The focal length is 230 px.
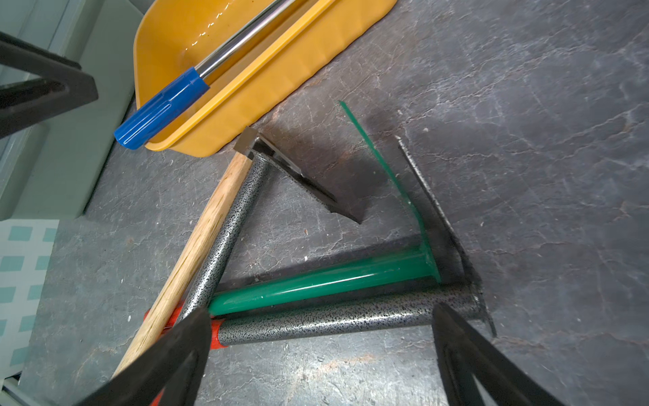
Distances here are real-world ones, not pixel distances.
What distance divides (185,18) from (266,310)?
419 millimetres

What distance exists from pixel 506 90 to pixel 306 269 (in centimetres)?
22.7

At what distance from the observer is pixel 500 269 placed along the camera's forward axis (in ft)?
0.538

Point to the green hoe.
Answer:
(316, 281)

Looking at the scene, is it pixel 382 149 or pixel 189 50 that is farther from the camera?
pixel 189 50

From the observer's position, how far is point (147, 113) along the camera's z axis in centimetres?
24.4

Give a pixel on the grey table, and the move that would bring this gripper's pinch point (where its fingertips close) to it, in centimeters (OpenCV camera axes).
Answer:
(527,140), offset (15.8, -9.0, 7.7)

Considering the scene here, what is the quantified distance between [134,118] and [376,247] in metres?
0.280

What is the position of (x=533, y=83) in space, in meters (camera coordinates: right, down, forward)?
(0.169, -0.082, 0.177)

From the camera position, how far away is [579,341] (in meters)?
0.141

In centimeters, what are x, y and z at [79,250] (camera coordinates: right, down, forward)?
(-45.7, 9.6, 43.3)

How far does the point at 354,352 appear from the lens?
19.4cm

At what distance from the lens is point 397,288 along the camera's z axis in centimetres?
18.3

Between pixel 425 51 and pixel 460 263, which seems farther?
pixel 425 51

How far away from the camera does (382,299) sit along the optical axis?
0.551 feet

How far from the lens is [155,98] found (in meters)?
0.244

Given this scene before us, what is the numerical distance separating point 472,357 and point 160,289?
36.9 centimetres

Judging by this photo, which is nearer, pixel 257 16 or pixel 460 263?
pixel 460 263

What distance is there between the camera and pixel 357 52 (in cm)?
25.4
